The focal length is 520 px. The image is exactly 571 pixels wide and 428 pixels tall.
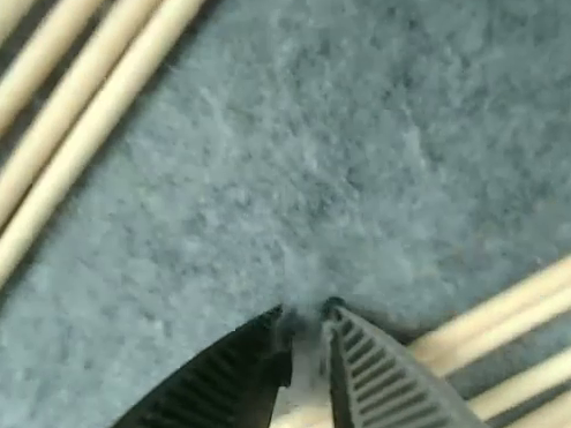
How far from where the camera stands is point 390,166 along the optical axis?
0.349 ft

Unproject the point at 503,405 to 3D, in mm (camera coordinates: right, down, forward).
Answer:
(52, 45, 120)

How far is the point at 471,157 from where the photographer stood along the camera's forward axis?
0.104m

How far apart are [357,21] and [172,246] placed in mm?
61

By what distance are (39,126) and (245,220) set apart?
0.045 m

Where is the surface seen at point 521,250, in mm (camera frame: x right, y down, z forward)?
(51, 8, 110)

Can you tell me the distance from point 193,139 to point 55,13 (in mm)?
33

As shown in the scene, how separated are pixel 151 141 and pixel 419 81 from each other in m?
0.055

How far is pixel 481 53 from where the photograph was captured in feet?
0.318

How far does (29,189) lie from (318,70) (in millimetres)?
67

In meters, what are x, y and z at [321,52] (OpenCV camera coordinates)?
(0.007, -0.031, 0.101)

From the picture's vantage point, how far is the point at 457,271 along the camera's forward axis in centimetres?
11.3

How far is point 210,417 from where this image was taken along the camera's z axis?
8.9 cm

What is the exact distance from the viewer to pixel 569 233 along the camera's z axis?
10.7 cm

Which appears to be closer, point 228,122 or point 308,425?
point 228,122

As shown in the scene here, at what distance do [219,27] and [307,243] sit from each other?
47mm

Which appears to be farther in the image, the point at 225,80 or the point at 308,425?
the point at 308,425

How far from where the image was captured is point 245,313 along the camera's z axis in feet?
0.401

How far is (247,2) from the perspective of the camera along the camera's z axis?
100 millimetres

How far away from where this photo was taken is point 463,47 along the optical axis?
97 millimetres

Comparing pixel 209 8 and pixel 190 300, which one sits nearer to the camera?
pixel 209 8
